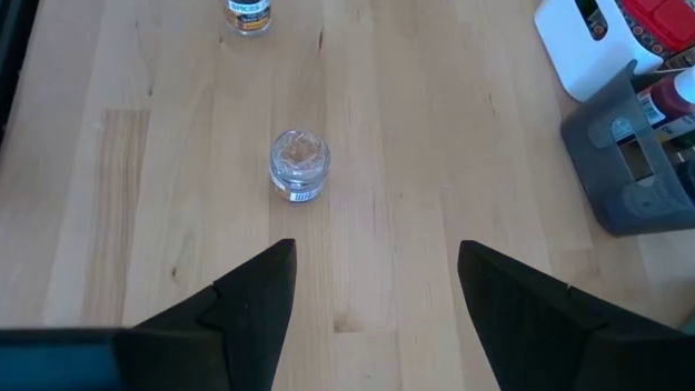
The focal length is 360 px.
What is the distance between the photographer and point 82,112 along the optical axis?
0.898 ft

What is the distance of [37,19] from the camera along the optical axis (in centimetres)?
29.1

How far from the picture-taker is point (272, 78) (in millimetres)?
311

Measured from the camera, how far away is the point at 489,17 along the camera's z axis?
1.249 feet

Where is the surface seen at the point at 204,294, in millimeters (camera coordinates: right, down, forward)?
(-28, 19, 70)

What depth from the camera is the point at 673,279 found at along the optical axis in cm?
32.3

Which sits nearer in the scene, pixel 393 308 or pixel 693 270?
pixel 393 308

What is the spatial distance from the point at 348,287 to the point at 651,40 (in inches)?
12.83

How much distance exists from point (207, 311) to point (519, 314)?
0.205 feet

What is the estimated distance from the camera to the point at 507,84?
1.171 ft

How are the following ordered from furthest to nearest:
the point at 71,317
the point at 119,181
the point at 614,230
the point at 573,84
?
the point at 573,84
the point at 614,230
the point at 119,181
the point at 71,317

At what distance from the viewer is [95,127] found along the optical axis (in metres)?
0.272

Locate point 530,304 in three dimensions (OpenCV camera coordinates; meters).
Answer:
(0.037, 0.022, 0.072)

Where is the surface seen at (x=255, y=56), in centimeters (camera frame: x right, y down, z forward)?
(-8.1, -12.2, 31.5)

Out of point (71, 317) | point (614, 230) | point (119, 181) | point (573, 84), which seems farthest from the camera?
point (573, 84)

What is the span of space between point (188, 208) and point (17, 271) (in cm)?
11.2

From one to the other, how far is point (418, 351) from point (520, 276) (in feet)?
0.688

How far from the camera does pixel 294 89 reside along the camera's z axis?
0.312 metres

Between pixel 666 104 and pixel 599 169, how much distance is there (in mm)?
66

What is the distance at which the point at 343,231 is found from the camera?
11.10 inches

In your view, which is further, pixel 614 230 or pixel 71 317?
pixel 614 230

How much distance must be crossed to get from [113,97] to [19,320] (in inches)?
6.62

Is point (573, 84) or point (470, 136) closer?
point (470, 136)
